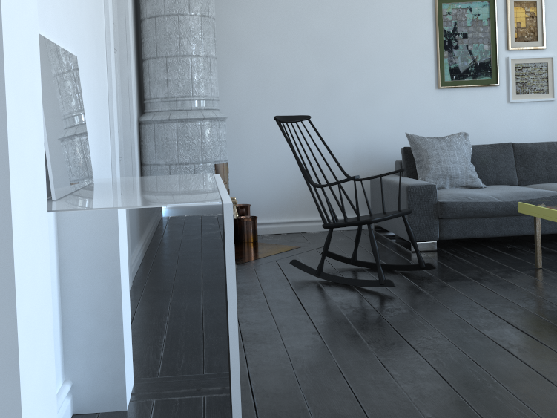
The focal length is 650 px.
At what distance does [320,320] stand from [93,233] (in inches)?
67.8

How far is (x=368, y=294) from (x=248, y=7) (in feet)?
9.81

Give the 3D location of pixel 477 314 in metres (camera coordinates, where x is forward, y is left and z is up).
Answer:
(3.21, -0.94, -0.49)

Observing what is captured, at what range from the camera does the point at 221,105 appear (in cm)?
559

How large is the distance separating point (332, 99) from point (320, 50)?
45 cm

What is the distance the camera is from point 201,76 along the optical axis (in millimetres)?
4973

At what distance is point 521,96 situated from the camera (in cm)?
588

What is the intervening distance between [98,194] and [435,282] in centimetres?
303

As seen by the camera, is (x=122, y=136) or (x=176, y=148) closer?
(x=122, y=136)

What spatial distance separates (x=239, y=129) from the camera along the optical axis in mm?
5632

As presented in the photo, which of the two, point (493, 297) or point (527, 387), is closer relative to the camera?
point (527, 387)

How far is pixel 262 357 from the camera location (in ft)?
8.88

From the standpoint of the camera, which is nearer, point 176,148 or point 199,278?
point 199,278

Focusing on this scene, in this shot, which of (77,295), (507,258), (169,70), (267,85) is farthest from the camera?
(267,85)

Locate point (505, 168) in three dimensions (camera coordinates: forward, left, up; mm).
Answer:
(5509, -1884, 338)

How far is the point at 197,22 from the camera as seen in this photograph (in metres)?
4.91

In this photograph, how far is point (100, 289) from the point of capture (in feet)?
5.57

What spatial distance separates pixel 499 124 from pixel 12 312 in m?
5.55

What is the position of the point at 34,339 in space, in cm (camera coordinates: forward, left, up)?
(108, 40, -21)

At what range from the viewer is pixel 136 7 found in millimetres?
5217

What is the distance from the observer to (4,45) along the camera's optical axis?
93 cm

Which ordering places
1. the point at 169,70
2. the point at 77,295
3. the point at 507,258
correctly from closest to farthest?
the point at 77,295 → the point at 507,258 → the point at 169,70

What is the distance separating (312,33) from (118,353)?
4.39 metres
